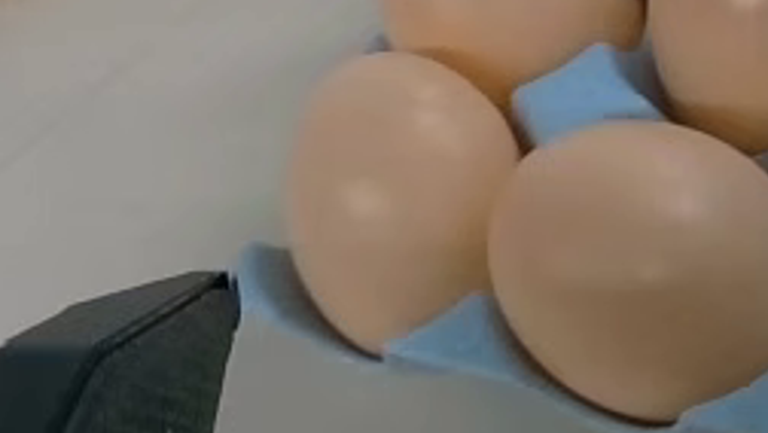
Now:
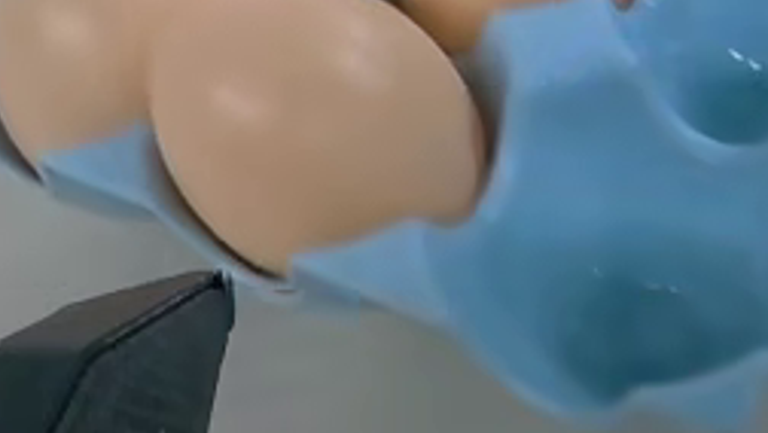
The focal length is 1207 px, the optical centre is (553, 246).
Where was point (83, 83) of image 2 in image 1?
[402, 258]
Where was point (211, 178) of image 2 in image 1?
[566, 343]
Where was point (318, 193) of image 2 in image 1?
[674, 341]
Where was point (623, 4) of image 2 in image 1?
out of view
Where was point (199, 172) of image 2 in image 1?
[552, 339]
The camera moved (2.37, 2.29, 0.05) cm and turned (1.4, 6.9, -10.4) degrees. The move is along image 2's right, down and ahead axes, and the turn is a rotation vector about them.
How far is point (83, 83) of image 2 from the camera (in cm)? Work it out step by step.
In image 1: (402, 258)
Lens distortion: small
Corrected for the turn = (402, 258) rotated by (-1.4, -6.9, 10.4) degrees = (250, 247)
Shift in x = 250 - 83 = 167 px
Pixels from centre = 250 - 553 = -303 px
Depth = (focal length · move right - pixels from centre · move ahead) / shift = (1207 · 2.37 - (-303) · 0.05) / 167 = (2860.59 - (-15.15)) / 167 = 2875.74 / 167 = 17.2 cm
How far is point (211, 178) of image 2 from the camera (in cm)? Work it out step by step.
In image 1: (566, 343)
Lens distortion: small
Corrected for the turn = (566, 343) rotated by (-1.4, -6.9, 10.4) degrees = (400, 361)
Shift in x = 400 - 211 = 189 px
Pixels from centre = 400 - 553 = -153 px
Depth = (focal length · move right - pixels from centre · move ahead) / shift = (1207 · 2.37 - (-153) · 0.05) / 189 = (2860.59 - (-7.65)) / 189 = 2868.24 / 189 = 15.2 cm
